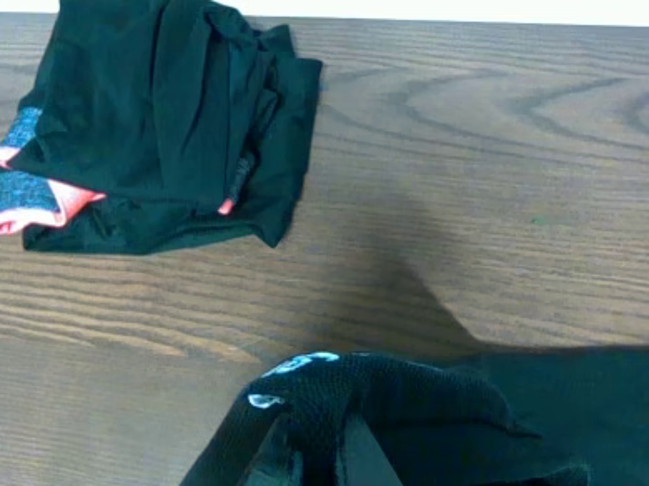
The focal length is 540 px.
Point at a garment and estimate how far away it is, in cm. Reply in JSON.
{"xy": [604, 445], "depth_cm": 36.2}
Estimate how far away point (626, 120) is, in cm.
47.4
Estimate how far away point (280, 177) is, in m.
0.445
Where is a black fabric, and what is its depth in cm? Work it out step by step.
Location: (175, 94)
Edge pixels: (25, 95), (310, 136)
Size in the image = √((310 − 25)² + (136 − 95)²) = 288 px
True size ≈ 22.8 cm
Distance from the camera = focal length × true size ÷ size in the image = 540 × 22.8 ÷ 288 = 42.8 cm
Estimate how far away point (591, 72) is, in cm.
49.6
